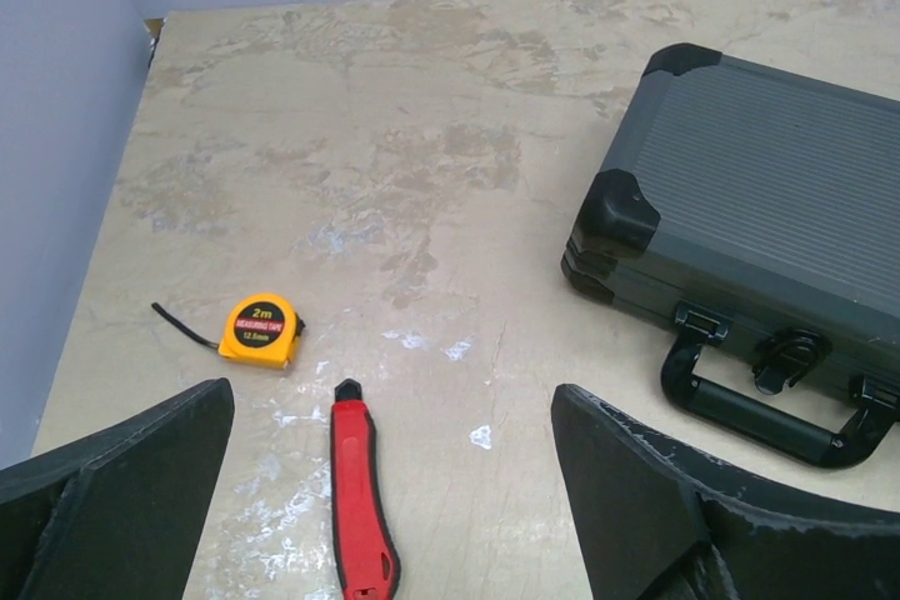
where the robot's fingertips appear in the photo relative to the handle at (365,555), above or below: above
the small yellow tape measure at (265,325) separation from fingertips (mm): 293
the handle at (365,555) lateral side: left
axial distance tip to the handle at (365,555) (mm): 27
